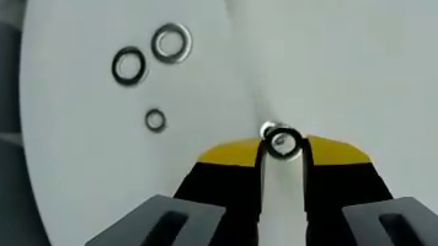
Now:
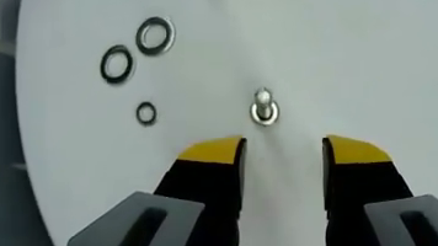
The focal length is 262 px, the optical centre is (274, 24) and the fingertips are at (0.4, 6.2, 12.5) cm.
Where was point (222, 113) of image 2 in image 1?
[229, 124]
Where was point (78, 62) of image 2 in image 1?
[89, 59]
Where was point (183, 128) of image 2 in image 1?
[191, 136]
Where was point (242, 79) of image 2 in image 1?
[252, 92]
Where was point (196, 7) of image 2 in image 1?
[215, 19]
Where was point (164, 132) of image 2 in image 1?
[171, 139]
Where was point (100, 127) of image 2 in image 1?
[106, 126]
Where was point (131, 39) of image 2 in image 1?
[145, 43]
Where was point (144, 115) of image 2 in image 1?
[153, 121]
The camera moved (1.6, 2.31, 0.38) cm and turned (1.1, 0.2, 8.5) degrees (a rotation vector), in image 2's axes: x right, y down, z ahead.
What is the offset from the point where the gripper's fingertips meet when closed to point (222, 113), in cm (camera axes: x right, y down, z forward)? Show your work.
Same point in image 1: (229, 124)
Lens distortion: too large to triangulate
Depth: about 17.8 cm
Right of the camera: about -3.7 cm
Down from the camera: about 6.5 cm
From the fingertips = (right, down, depth) - fingertips = (-3.7, 6.5, 17.8) - (0.4, 6.2, 12.5) = (-4.1, 0.3, 5.3) cm
Between the fingers? no
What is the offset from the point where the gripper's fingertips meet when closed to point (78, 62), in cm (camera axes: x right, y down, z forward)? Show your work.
Same point in image 1: (89, 59)
Lens distortion: too large to triangulate
Depth: about 18.9 cm
Right of the camera: about -18.0 cm
Down from the camera: about 3.5 cm
From the fingertips = (right, down, depth) - fingertips = (-18.0, 3.5, 18.9) - (0.4, 6.2, 12.5) = (-18.4, -2.7, 6.4) cm
Between the fingers? no
